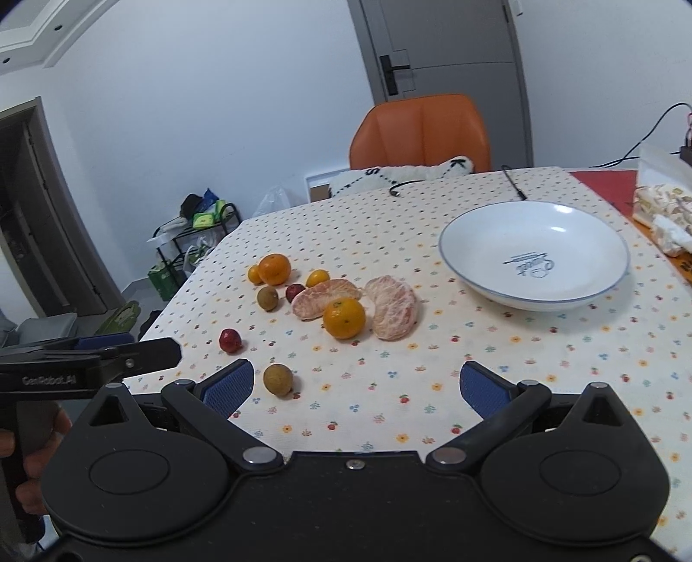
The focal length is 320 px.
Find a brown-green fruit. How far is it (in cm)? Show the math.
Location: (277, 377)
Edge pixels: (278, 363), (278, 396)
Span in pixels = 396 - 363 = 33 px
Real span ≈ 2.8 cm
Depth = focal length * real span / span in pixels = 320 * 2.8 / 33 = 27.2 cm
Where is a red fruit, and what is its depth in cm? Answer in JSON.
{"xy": [229, 340], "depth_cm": 31.4}
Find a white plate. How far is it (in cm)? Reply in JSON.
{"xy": [539, 256], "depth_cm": 32.2}
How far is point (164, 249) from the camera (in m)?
2.020
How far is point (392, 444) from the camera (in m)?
0.201
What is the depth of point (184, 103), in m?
1.603
